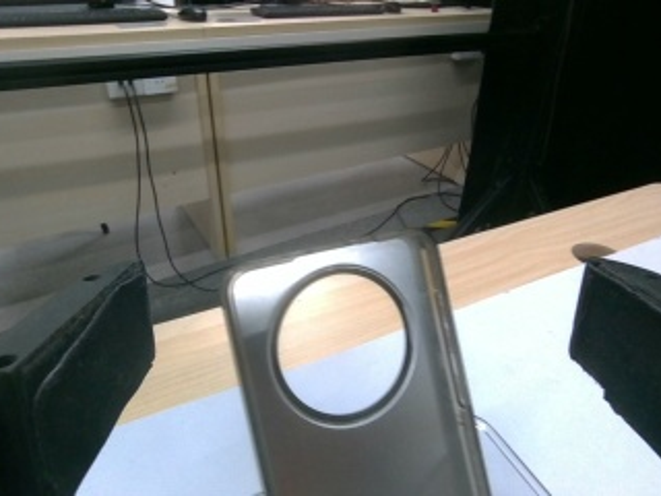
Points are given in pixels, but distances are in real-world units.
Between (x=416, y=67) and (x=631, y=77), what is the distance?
686 mm

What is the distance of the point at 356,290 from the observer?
0.378 m

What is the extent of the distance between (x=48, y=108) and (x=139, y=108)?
0.699 feet

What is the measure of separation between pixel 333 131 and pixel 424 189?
719 millimetres

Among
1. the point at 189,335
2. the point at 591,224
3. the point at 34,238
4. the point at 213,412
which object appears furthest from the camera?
the point at 34,238

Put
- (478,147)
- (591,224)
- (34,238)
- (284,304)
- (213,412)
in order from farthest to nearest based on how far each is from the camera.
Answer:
(478,147), (34,238), (591,224), (213,412), (284,304)

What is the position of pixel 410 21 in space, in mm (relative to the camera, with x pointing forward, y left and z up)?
(1469, -259, 740)

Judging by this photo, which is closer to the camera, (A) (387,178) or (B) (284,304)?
(B) (284,304)

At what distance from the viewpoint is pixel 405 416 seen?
15.9 cm

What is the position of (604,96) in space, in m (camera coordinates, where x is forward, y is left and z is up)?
(1.272, -0.767, 0.426)

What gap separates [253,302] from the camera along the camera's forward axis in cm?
14.3

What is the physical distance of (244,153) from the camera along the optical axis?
57.14 inches

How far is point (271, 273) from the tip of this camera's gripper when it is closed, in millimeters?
41

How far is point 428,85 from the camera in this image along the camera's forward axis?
5.643 ft

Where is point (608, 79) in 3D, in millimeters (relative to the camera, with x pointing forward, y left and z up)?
(1250, -764, 464)

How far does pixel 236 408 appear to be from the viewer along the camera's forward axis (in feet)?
0.850

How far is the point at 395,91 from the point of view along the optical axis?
1.651 meters

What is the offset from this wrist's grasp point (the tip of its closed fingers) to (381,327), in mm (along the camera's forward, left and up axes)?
(215, -31, -51)

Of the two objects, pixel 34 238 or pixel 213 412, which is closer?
pixel 213 412

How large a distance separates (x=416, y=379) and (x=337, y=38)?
99.7 centimetres

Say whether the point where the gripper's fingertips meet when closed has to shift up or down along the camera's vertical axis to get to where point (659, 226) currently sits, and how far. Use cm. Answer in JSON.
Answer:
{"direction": "up", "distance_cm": 3.1}

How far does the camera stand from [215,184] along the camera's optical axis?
141.6 cm

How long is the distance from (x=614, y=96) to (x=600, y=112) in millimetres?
57

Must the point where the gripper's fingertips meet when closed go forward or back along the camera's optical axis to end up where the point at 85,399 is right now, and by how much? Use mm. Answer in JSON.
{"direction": "back", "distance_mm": 45}

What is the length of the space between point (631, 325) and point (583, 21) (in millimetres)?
1491

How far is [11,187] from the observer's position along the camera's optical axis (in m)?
1.104

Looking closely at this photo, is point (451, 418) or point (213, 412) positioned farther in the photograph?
point (213, 412)
